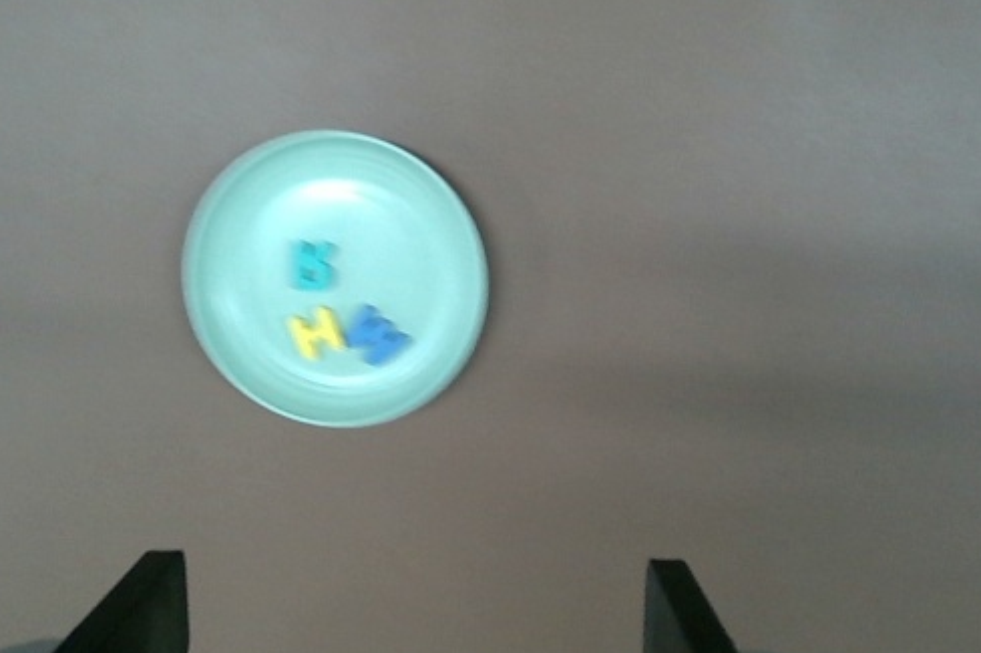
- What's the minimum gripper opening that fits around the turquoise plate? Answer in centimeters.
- Roughly 20.3 cm
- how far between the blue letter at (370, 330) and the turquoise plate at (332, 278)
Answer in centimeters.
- Roughly 4.5 cm
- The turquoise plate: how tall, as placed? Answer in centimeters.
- Roughly 2.2 cm
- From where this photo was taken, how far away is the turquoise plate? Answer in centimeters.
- Roughly 53.8 cm
